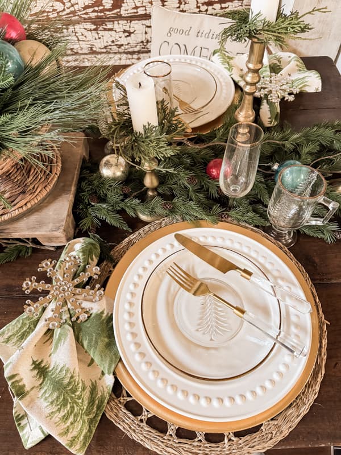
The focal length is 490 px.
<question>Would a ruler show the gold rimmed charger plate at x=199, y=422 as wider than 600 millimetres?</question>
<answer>no</answer>
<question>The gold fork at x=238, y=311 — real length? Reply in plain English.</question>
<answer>In the real world, the longest dimension of the gold fork at x=238, y=311 is about 232 millimetres.</answer>
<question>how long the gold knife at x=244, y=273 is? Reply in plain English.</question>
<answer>Taking its longest dimension, the gold knife at x=244, y=273 measures about 237 millimetres.</answer>
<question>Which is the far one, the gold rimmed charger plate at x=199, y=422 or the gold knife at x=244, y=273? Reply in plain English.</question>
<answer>Of the gold rimmed charger plate at x=199, y=422 and the gold knife at x=244, y=273, the one farther from the camera is the gold knife.</answer>
